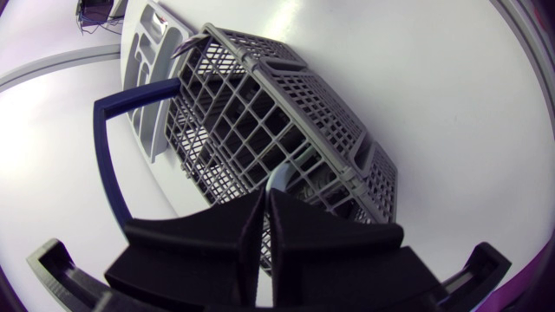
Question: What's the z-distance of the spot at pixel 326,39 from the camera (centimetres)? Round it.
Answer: 20 cm.

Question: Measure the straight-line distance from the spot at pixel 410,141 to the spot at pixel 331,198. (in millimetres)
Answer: 133 mm.

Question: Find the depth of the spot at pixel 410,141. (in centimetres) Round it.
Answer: 17 cm.

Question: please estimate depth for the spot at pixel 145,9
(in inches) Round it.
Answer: 14 in.

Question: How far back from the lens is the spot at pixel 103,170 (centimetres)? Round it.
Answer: 9 cm.

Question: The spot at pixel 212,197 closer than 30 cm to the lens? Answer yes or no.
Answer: Yes.

